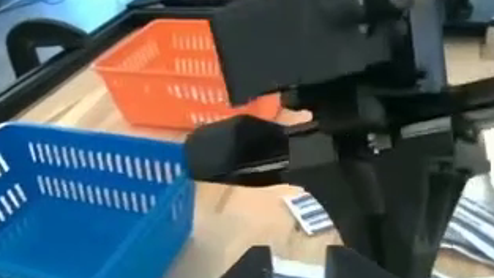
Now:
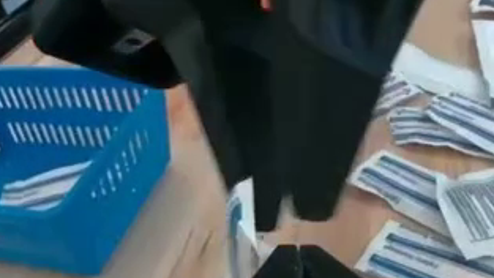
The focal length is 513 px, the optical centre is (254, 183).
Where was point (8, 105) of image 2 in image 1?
[42, 160]
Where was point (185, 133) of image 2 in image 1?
[209, 206]
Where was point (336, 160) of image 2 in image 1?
moved
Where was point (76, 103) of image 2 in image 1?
[108, 167]
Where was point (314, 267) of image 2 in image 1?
on the gripper
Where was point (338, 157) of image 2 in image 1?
moved
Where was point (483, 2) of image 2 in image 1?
hidden
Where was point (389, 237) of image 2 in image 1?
out of view
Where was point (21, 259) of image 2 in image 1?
out of view
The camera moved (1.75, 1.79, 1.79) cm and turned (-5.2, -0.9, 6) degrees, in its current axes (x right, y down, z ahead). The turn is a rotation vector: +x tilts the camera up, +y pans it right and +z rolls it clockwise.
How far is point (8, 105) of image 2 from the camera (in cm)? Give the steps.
Same point in image 1: (42, 160)
Lens distortion: small
With the camera's turn undone = (42, 160) rotated by (5.2, 0.9, -6) degrees = (46, 135)
Parallax in x = 46 - 8 = 38 px
Pixels from centre = 46 - 254 = -208 px
Depth = (focal length * move right - pixels from centre * move ahead) / parallax = (513 * 1.75 - (-208) * 1.79) / 38 = (897.75 - (-372.32)) / 38 = 1270.07 / 38 = 33.4 cm
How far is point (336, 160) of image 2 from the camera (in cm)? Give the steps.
Same point in image 1: it moved, so can't triangulate
Estimated depth ≈ 11.0 cm
